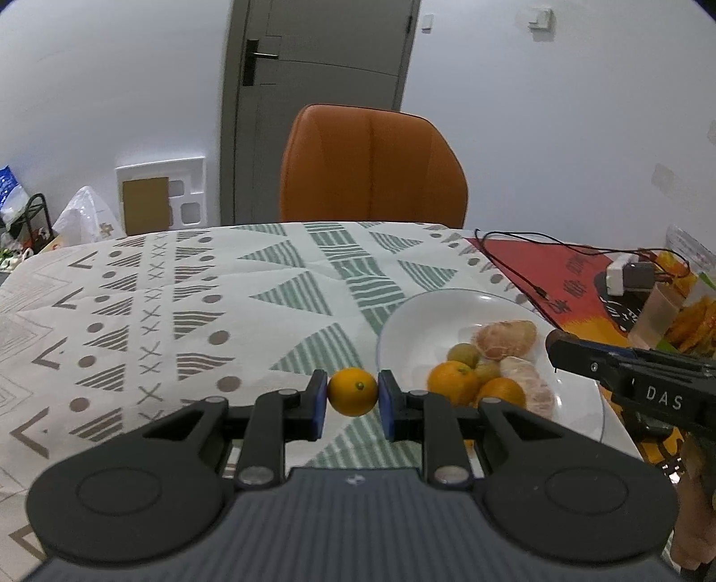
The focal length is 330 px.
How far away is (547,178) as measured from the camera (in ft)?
2.77

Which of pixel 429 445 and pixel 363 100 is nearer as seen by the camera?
pixel 429 445

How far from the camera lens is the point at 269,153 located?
4.841 ft

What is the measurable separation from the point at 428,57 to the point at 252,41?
813 mm

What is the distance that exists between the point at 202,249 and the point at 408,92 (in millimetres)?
1530

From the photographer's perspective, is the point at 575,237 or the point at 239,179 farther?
the point at 239,179

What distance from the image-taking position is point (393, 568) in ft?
0.12

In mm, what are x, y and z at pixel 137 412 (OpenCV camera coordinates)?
(-156, 81, 191)

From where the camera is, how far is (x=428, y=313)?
0.30 meters

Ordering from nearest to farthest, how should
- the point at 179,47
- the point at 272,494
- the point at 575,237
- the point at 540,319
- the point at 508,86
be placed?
the point at 272,494 → the point at 540,319 → the point at 575,237 → the point at 508,86 → the point at 179,47

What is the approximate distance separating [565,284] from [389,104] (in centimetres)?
143.4

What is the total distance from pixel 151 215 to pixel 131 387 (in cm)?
149.7

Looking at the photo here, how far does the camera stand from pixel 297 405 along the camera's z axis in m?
0.10

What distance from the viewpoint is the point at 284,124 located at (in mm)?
1412

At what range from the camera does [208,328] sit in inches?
10.63

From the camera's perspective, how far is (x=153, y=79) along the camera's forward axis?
1045 mm

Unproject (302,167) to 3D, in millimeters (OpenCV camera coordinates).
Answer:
(-101, -253, 603)

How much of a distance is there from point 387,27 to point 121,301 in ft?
5.55

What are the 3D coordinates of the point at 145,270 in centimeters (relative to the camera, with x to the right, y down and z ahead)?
(-24.1, -3.3, 33.0)

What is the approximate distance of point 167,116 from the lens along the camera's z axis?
1.18m

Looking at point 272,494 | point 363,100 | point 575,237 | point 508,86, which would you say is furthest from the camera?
point 363,100

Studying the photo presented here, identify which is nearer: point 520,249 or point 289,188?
point 520,249

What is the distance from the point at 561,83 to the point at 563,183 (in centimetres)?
31.7
